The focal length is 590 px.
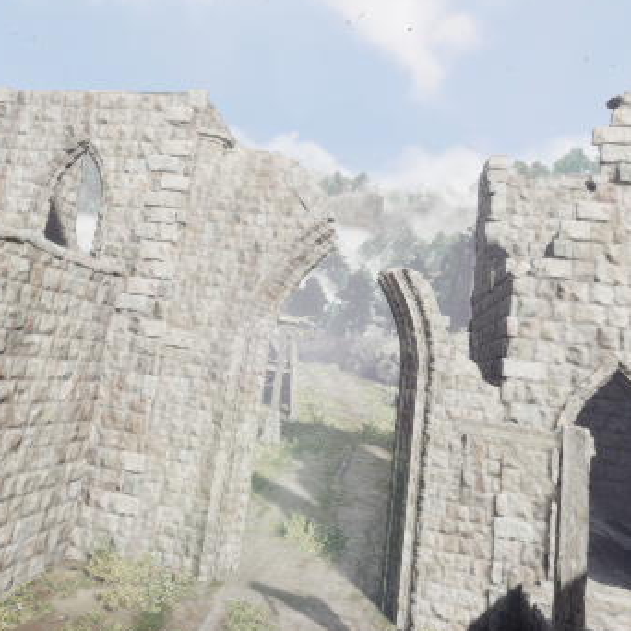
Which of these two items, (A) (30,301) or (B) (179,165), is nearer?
(A) (30,301)

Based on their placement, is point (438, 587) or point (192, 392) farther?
point (192, 392)

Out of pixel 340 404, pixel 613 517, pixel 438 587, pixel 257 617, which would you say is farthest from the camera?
pixel 340 404

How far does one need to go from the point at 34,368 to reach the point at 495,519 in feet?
29.7

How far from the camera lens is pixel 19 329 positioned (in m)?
9.81

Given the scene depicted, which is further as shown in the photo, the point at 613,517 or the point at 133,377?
the point at 613,517

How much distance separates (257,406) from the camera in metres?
13.2

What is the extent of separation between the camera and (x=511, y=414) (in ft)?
40.7

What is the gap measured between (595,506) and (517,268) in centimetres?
798

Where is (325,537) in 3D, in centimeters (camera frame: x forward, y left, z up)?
(1451, -10, -502)

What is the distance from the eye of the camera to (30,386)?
10.4 m

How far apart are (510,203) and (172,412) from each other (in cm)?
1174

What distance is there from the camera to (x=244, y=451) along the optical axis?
42.7ft

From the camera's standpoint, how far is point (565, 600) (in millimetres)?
7497

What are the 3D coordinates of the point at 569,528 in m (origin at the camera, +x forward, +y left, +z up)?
(7.55, -2.81, -2.36)

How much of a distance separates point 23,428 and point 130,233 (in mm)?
4997

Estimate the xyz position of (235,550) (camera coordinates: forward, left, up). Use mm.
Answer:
(12937, 1786, -4830)

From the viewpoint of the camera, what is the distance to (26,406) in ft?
34.0

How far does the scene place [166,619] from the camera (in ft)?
36.0

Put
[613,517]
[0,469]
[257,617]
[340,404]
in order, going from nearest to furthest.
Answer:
[0,469], [257,617], [613,517], [340,404]

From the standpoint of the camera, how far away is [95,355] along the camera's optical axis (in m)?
12.6

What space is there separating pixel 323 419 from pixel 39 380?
1975 centimetres

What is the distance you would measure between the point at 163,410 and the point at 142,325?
1907mm
